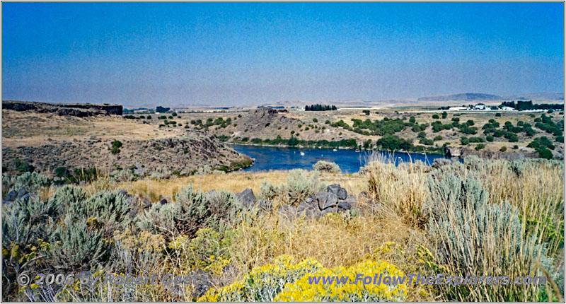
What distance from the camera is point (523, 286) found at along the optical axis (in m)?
1.98

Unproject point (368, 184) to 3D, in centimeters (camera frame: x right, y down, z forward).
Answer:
(142, 54, 552)

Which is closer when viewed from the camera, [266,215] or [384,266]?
[384,266]

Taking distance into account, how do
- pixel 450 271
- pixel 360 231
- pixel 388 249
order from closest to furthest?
pixel 450 271 < pixel 388 249 < pixel 360 231

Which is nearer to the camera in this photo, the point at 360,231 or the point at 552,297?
the point at 552,297

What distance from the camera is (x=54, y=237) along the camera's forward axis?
9.78 ft

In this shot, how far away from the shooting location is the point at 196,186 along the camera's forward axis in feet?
30.3

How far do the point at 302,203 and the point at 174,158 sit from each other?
2560cm

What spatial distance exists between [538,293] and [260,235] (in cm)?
206

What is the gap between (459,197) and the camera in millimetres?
3770

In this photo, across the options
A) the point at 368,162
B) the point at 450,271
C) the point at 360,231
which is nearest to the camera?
the point at 450,271

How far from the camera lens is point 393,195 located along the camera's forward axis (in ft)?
13.7

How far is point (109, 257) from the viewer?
2.96 metres

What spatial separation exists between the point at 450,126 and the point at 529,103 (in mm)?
17555

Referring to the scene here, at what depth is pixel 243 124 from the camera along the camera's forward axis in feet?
196

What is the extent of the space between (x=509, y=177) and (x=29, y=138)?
3163cm

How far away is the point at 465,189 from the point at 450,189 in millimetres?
207

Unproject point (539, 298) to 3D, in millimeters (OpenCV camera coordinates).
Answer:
(1511, 865, 1974)

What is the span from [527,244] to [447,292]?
59cm

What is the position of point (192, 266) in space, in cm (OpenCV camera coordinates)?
(-80, 102, 298)

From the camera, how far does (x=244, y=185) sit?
9.06 metres

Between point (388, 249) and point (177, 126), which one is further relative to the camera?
point (177, 126)

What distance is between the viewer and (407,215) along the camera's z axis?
391 centimetres
